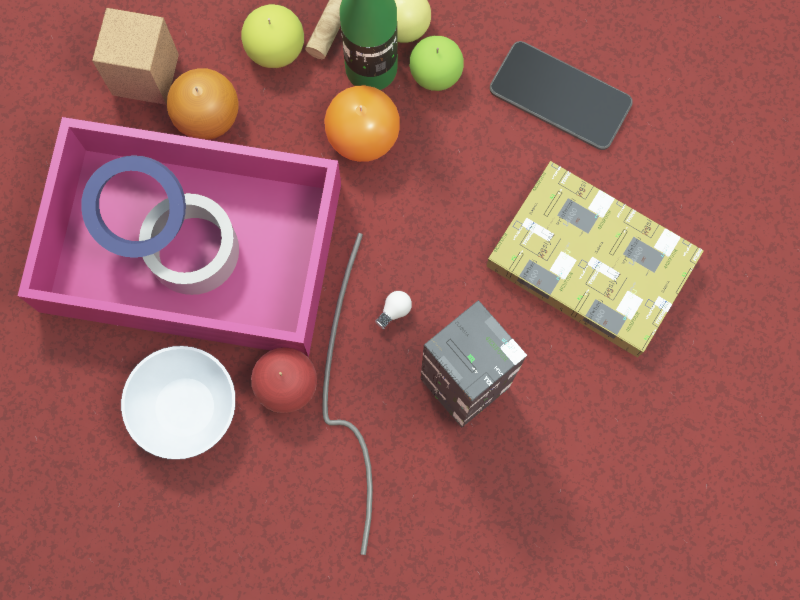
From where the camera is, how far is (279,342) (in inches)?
48.91

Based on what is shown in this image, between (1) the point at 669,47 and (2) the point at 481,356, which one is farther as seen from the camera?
(1) the point at 669,47

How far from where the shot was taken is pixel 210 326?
4.025 feet

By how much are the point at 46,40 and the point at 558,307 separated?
2.176 ft

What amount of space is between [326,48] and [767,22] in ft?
1.681

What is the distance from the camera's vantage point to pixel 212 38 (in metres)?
1.384

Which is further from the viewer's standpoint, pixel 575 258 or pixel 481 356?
pixel 575 258

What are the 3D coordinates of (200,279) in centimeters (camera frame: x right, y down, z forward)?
(-21.1, -2.2, 126.3)

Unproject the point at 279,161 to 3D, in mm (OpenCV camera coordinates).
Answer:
(-128, -148, 1274)

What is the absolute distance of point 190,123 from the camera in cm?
129.8

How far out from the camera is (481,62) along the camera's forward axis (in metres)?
1.377

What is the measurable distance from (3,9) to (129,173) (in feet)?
0.843

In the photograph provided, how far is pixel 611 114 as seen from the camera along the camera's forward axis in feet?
4.439

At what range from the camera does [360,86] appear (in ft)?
4.280

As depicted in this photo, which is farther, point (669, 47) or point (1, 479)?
point (669, 47)

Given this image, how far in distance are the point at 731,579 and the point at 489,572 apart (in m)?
0.251

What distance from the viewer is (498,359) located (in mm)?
1103
